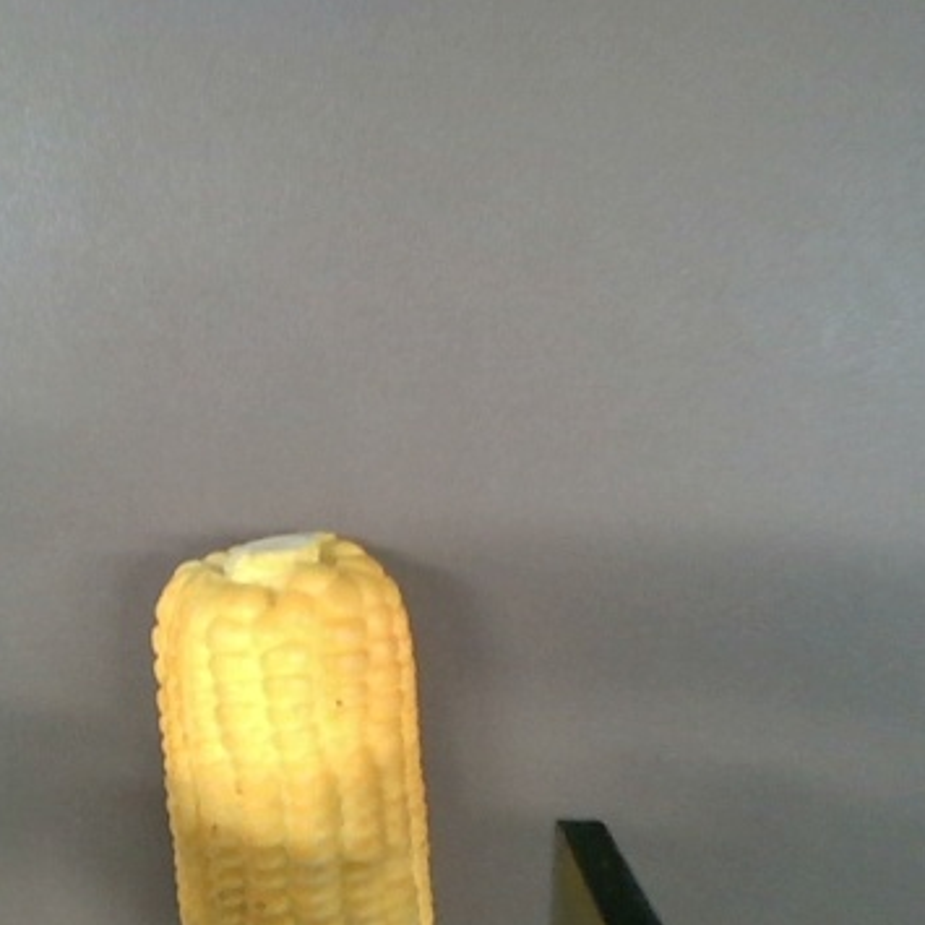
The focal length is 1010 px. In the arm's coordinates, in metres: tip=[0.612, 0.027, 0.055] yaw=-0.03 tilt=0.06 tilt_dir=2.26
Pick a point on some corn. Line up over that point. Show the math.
Corn: pixel (295, 785)
Going straight down, the gripper lands at: (273, 806)
Offset right in the picture: about 0.004 m
Offset up in the picture: about 0.003 m
Picture right, in the arm's axes = (cos(yaw), sin(yaw)) = (cos(-0.03), sin(-0.03)) = (1.000, -0.030)
Picture up, in the arm's axes = (-sin(yaw), cos(yaw)) = (0.030, 1.000)
Move = offset right * picture right + offset up * picture up = 0.004 * (1.000, -0.030) + 0.003 * (0.030, 1.000) = (0.004, 0.003) m
Goal = tip + move = (0.612, 0.027) + (0.004, 0.003) = (0.616, 0.030) m
Distance to move = sqrt(0.004^2 + 0.003^2) = 0.005 m
Lined up to begin with (within 0.02 m)? 0.005 < 0.02, so yes
